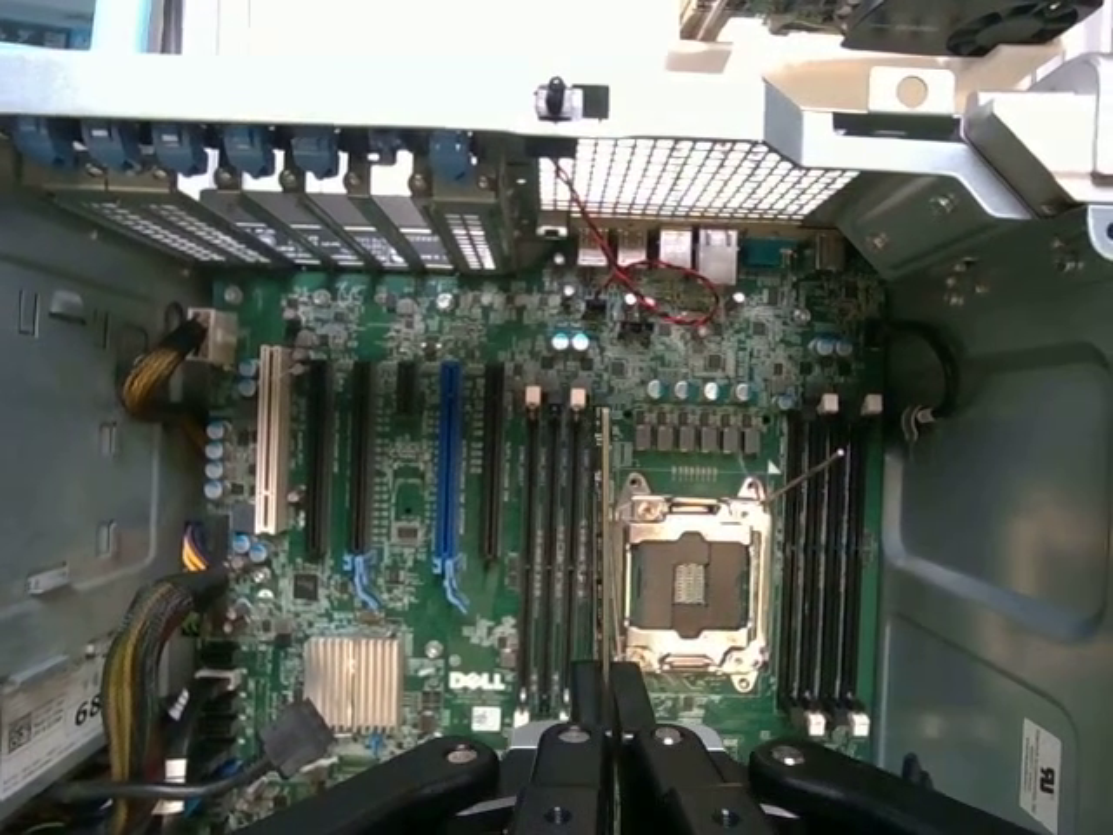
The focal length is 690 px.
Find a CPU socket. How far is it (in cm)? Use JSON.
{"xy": [698, 578], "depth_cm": 32.8}
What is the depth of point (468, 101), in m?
0.174
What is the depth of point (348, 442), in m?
0.326
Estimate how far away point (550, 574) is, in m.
0.325
